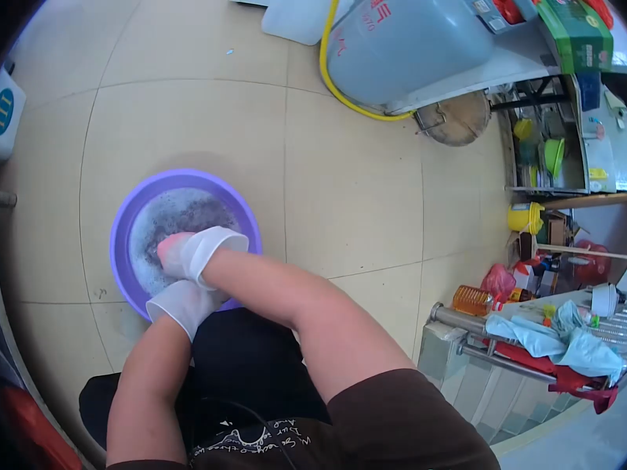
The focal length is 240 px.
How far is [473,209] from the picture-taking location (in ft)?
3.86

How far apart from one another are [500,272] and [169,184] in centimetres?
178.0

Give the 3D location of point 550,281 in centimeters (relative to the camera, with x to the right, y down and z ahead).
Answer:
(254.6, 49.2, 159.8)

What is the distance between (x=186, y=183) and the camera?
48.5 centimetres

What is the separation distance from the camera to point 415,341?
994mm

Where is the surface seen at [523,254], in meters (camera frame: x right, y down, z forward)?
(1.781, 0.156, 1.462)

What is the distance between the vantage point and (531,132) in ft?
4.12

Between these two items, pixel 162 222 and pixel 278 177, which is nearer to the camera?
pixel 162 222

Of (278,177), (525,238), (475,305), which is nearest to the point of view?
(278,177)

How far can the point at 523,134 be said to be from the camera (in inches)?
54.16

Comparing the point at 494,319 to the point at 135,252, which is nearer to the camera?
the point at 135,252

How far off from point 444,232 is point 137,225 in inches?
46.62

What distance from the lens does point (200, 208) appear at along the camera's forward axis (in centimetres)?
50.7

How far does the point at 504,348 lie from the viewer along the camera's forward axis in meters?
0.69

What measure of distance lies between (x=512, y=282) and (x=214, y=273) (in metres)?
1.82

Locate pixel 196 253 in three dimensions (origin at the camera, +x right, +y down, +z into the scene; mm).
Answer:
(-167, 26, 314)

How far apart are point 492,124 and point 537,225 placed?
2.965 ft

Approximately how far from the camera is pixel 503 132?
137.6 cm

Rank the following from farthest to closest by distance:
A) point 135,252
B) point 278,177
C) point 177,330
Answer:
1. point 278,177
2. point 135,252
3. point 177,330

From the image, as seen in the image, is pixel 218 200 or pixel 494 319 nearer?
pixel 218 200

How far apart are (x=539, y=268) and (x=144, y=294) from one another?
290.7 centimetres

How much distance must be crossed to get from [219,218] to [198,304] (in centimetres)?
25.3

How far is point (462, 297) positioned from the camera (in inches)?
41.60
